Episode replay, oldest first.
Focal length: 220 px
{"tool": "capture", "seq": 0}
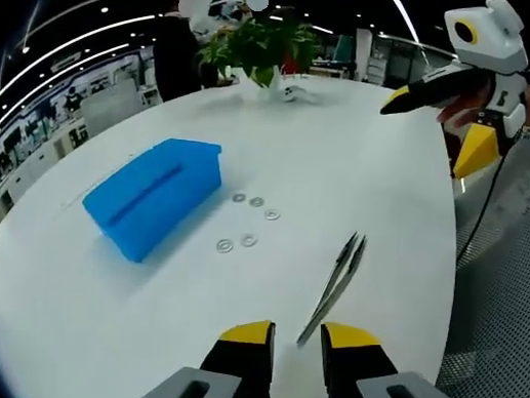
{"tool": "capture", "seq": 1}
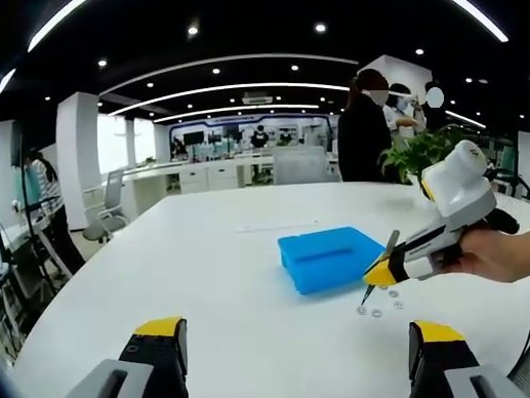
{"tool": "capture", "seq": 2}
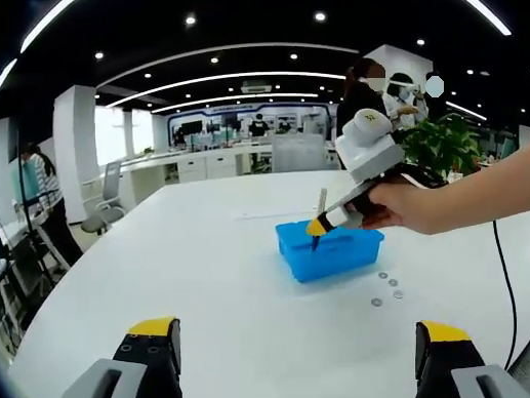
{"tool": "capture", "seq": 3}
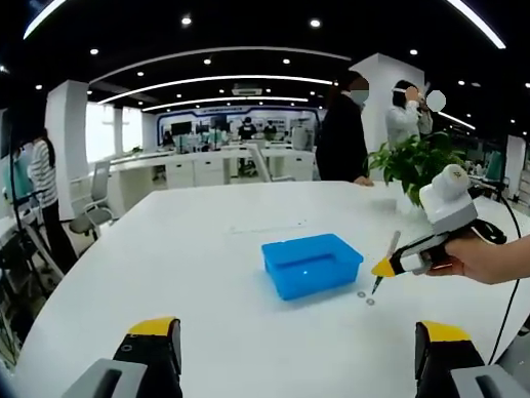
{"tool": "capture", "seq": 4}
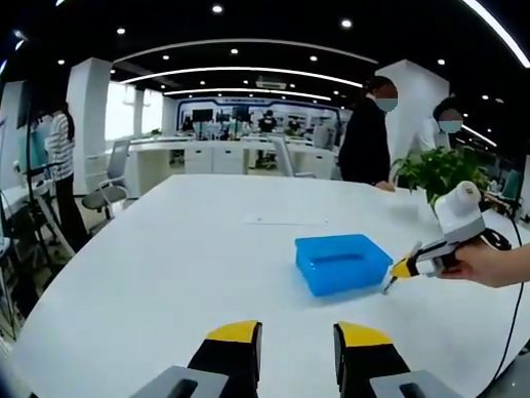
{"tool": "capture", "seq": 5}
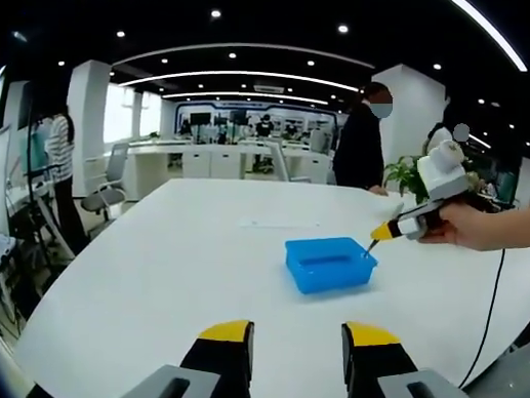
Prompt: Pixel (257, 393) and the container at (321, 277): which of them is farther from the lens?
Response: the container at (321, 277)

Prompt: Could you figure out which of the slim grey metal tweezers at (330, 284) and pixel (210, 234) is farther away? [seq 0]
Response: pixel (210, 234)

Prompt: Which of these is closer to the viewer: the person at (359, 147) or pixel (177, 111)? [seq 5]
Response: the person at (359, 147)

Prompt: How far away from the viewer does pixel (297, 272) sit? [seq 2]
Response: 310 mm

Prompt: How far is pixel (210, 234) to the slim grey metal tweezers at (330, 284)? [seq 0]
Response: 130 mm

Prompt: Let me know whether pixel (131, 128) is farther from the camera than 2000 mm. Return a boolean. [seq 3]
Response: true

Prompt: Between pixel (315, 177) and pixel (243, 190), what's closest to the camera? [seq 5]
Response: pixel (243, 190)

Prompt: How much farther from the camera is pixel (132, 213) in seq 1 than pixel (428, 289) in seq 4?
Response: 2336 mm

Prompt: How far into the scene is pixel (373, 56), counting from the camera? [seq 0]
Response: 4073 mm

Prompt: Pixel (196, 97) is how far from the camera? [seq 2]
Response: 5314 mm

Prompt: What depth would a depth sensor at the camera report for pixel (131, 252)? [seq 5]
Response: 453 mm

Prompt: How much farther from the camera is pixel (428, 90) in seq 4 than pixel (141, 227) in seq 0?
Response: 2088 mm

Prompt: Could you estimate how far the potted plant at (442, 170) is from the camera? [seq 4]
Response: 540 mm

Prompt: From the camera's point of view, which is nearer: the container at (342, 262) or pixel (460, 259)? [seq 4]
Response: pixel (460, 259)

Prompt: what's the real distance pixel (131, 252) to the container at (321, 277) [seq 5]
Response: 445 mm

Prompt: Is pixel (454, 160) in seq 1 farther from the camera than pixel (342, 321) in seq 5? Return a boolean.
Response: false

